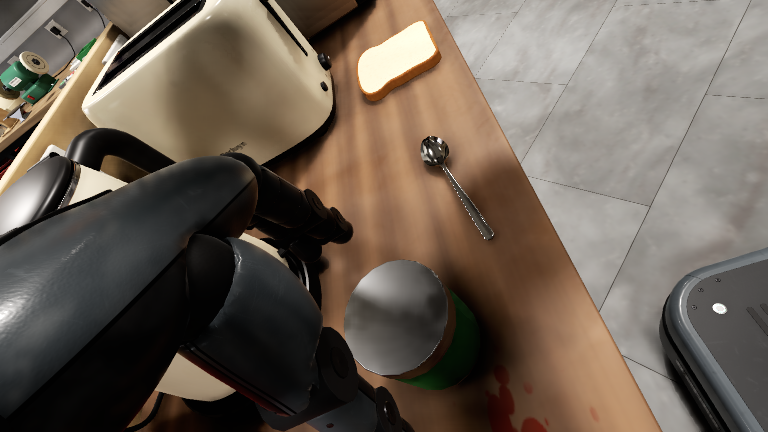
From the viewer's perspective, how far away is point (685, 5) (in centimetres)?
137.7

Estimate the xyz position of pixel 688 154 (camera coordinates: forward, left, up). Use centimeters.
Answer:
(111.1, -94.3, 19.0)

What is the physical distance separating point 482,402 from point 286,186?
201 mm

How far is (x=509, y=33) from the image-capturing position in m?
1.781

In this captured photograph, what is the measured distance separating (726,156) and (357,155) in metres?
1.217

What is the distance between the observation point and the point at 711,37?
126.3cm

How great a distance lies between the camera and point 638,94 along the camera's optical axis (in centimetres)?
129.0

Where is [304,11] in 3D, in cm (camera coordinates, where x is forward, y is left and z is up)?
(60.6, 13.4, 34.5)

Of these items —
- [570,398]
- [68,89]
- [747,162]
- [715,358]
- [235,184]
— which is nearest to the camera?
[235,184]

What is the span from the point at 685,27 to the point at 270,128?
5.389 feet

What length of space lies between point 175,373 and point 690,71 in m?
1.672

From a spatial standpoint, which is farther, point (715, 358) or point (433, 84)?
point (715, 358)

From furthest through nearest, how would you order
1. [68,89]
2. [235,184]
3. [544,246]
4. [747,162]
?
[747,162] > [68,89] > [544,246] > [235,184]

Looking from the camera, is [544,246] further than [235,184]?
Yes

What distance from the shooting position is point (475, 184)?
1.100 feet

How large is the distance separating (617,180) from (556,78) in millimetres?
565

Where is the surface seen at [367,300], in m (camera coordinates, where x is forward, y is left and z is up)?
(0.239, 0.011, -0.056)

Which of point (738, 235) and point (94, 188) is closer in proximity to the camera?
point (94, 188)

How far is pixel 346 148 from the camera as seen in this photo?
1.499 feet

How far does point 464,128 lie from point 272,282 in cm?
32.9

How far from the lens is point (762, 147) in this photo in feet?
3.366

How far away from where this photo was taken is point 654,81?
1.285m

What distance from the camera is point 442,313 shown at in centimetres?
21.0
